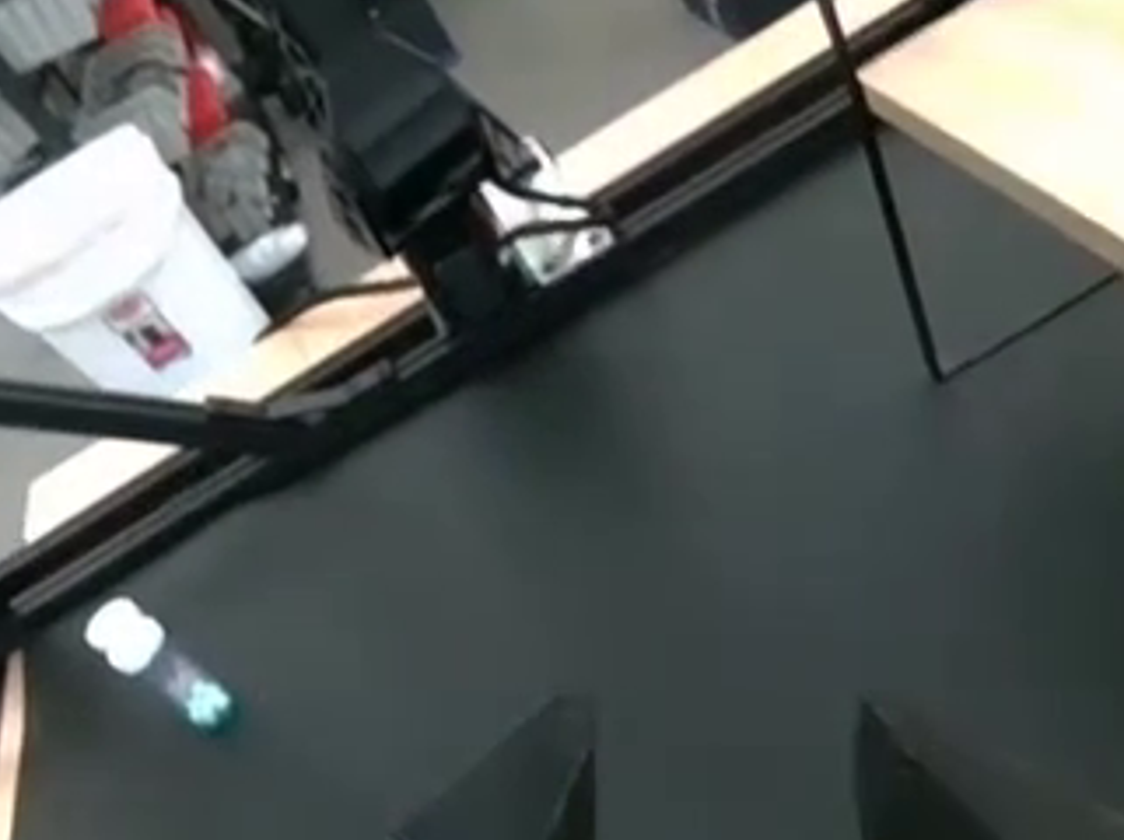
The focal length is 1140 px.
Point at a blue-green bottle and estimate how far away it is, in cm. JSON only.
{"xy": [162, 673], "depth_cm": 52.7}
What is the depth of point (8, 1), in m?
2.167
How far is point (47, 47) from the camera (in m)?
2.246
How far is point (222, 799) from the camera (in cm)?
50.9
